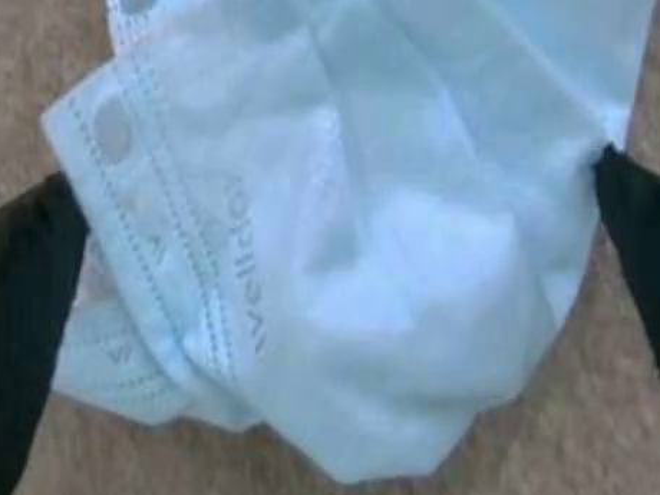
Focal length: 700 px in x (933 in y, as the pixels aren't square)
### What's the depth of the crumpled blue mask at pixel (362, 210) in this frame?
12.0 centimeters

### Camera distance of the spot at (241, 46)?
11.6 centimeters

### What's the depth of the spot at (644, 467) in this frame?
13.6 centimeters

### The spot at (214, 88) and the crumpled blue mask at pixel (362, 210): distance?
2.9 centimeters

